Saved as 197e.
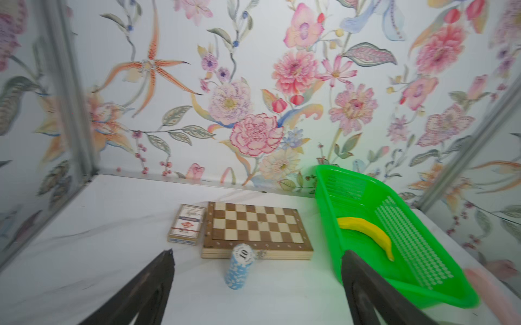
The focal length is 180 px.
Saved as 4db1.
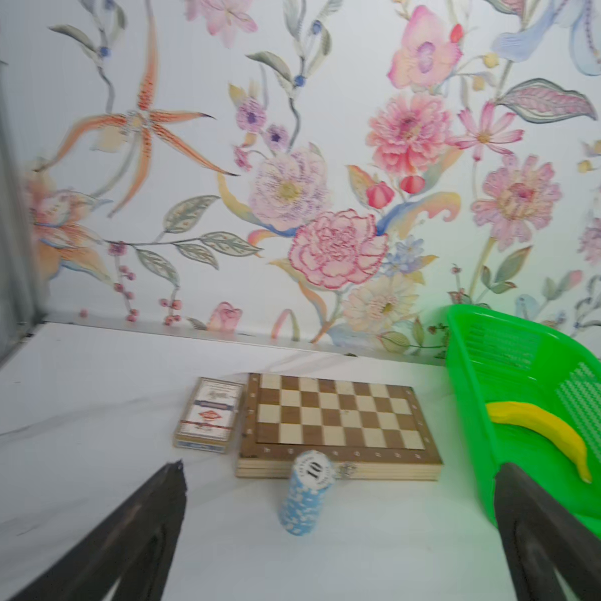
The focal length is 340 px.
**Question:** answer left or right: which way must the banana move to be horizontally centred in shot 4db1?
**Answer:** Left

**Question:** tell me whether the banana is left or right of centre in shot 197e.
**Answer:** Right

